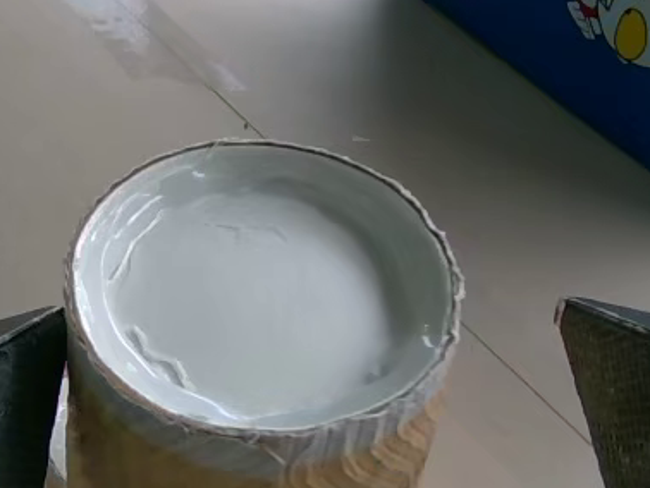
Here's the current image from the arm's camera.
straight-line distance point 406,287 to point 606,43 (meters)	0.371
measured depth of point 159,478 (meters)	0.075
point 606,43 camera range (meters)	0.408
point 611,335 distance from viewpoint (meters)	0.090
how much farther point 107,36 is than point 406,287 (meters)	0.351
sensor-to-point 250,260 distance (meters)	0.091
